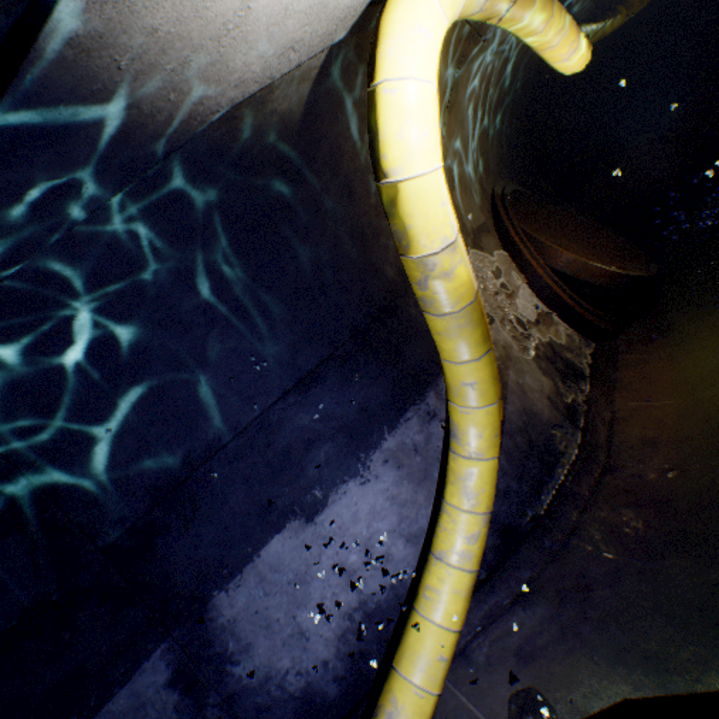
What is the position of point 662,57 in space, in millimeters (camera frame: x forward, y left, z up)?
(11006, -7330, 7383)

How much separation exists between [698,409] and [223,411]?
5037mm

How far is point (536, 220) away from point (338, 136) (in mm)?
5196

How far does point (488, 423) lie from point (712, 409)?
3032 mm

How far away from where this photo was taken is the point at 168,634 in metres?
4.04

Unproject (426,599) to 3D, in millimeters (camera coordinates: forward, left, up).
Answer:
(3940, -527, -1947)

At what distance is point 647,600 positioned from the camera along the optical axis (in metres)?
3.83

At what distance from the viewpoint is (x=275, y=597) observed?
424cm

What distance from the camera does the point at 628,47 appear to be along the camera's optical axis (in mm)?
10723

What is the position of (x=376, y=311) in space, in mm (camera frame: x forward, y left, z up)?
(4421, -149, 489)

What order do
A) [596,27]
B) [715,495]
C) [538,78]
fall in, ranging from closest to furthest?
[715,495] → [596,27] → [538,78]

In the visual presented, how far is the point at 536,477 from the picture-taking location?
15.7 feet

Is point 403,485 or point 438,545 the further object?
point 403,485

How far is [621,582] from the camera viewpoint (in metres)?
4.05

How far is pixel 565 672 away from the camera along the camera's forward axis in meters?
3.80

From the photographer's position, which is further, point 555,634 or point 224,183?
point 555,634

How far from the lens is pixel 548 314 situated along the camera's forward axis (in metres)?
6.63

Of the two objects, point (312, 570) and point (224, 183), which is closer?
point (224, 183)

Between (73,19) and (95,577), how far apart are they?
4.09 meters

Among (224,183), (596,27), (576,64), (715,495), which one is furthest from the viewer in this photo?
(596,27)

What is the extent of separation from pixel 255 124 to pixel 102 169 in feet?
3.79

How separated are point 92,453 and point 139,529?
0.82 m

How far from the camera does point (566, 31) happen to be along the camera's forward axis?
4470mm
